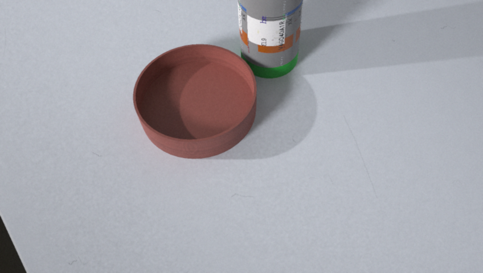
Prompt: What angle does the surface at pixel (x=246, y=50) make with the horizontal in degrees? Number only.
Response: 90

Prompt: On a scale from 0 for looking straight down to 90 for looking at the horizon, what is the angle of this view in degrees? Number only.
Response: 33

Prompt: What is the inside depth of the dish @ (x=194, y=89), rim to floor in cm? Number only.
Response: 2

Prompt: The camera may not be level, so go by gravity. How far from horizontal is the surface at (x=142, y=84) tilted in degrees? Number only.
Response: 89

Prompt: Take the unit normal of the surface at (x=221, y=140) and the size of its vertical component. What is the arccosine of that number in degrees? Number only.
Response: 89

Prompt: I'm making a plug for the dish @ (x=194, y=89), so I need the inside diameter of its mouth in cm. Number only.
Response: 10

